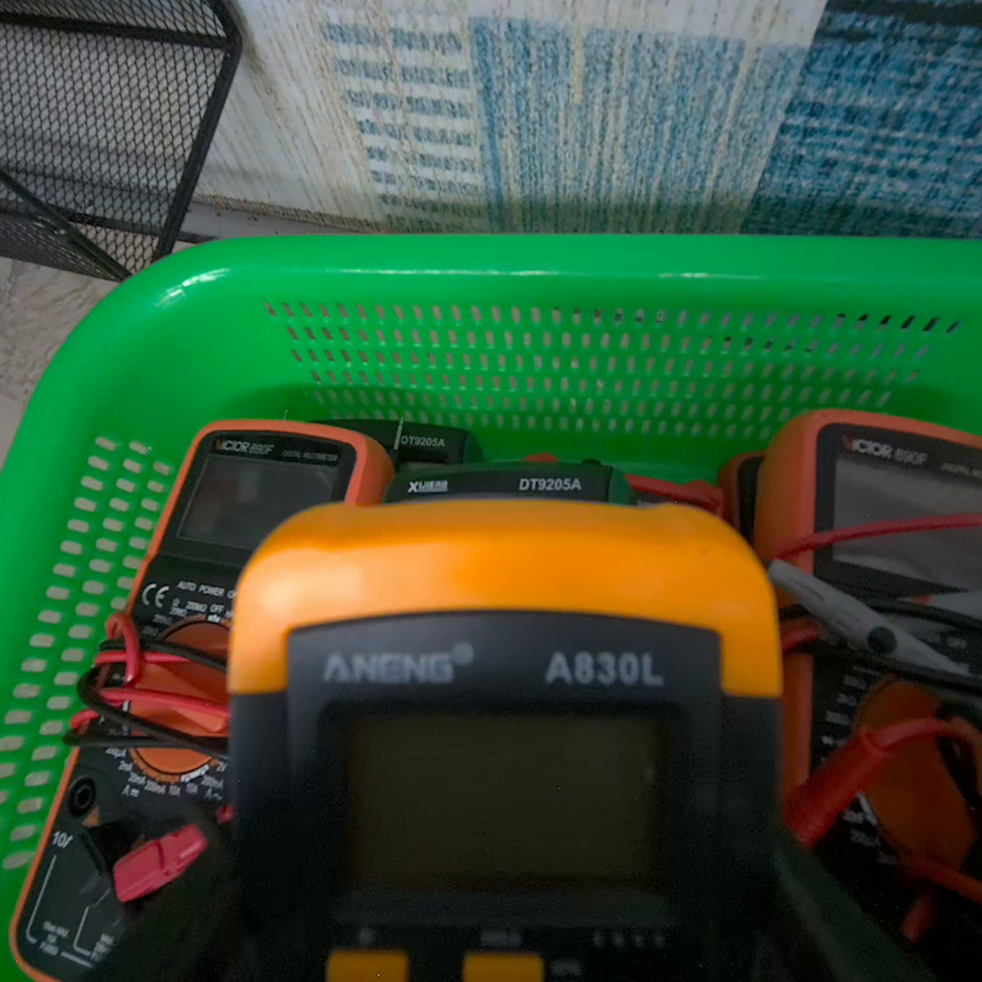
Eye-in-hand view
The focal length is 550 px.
From the jaws, how far left or right is the multimeter at column 263, row 468?
A. left: 9 cm
B. right: 9 cm
Answer:
A. left: 9 cm
left or right to line up w/ the green basket at column 635, row 353?
A. right
B. left
Answer:
A. right
Along the approach axis only, how far from the fingertips to the multimeter at column 263, row 468?
A. 6 cm
B. 1 cm
C. 3 cm
D. 12 cm
Answer:
D. 12 cm
distance camera the green basket at column 635, row 353
A. 21 cm
B. 38 cm
Answer:
A. 21 cm
Figure out if the end effector must move up or down in its own image frame to point at the green basket at column 635, row 353.
A. down
B. up
Answer:
B. up
